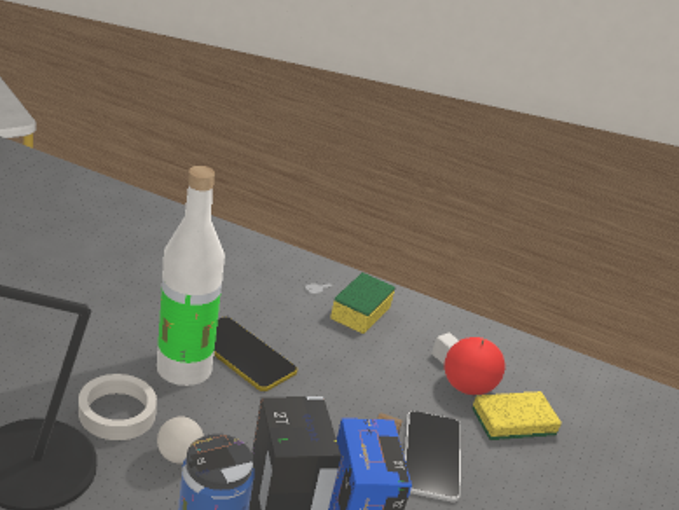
the ball at 177,437 to the phone at 250,357 dist ... 0.8 ft
camera-to-spot at pixel 362,325 distance ... 4.6 ft
camera depth of the phone at 250,357 ... 4.3 ft
depth at the spot at pixel 252,385 ... 4.1 ft
distance camera to the ball at 177,437 ... 3.6 ft
depth of the spot at pixel 323,379 ... 4.3 ft
direct distance the spot at pixel 576,479–the spot at pixel 323,379 ... 1.2 ft
